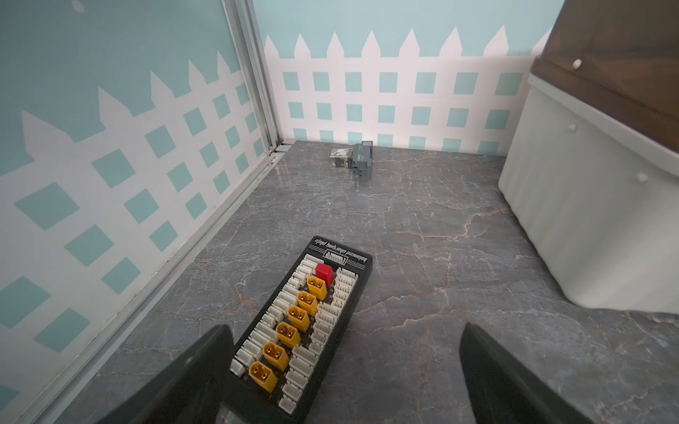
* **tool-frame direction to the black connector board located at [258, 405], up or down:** down
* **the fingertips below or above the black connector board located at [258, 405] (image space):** above
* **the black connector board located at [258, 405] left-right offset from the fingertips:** 0.05 m left
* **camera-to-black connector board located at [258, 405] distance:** 0.15 m
